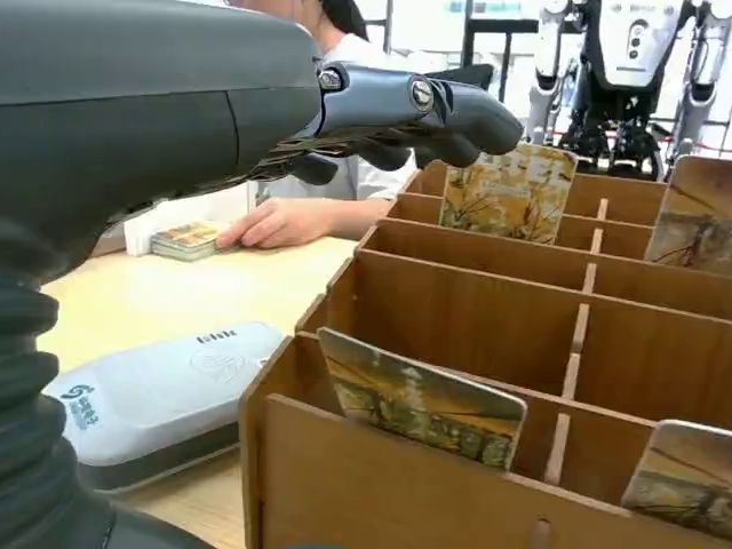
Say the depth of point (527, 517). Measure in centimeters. 13.1 cm
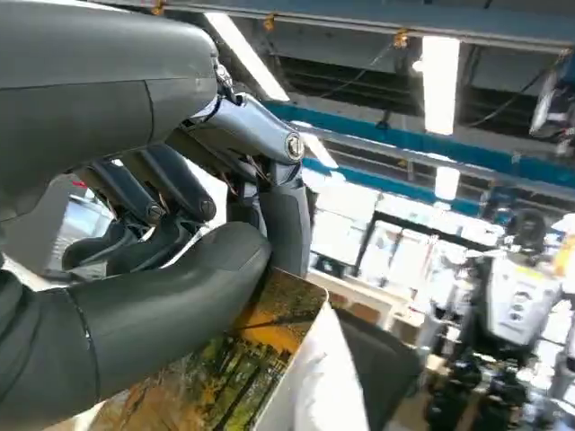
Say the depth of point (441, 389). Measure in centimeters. 202.3 cm
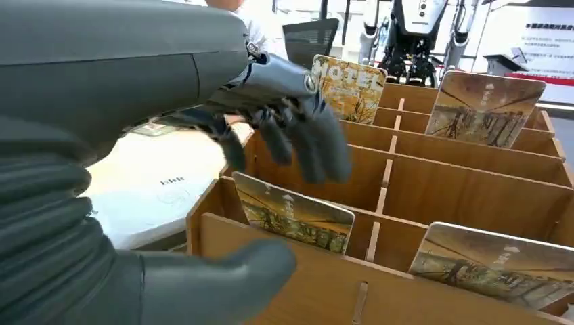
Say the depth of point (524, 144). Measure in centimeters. 19.4 cm
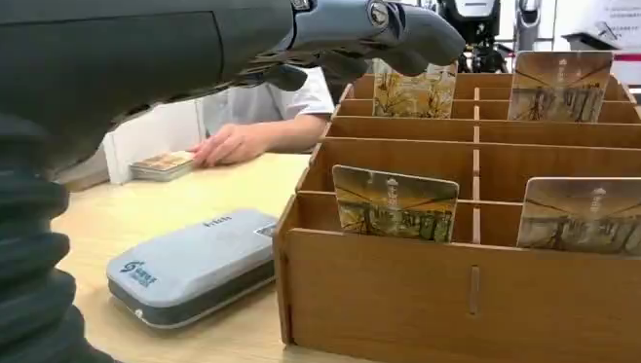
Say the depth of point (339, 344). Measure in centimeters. 22.7 cm
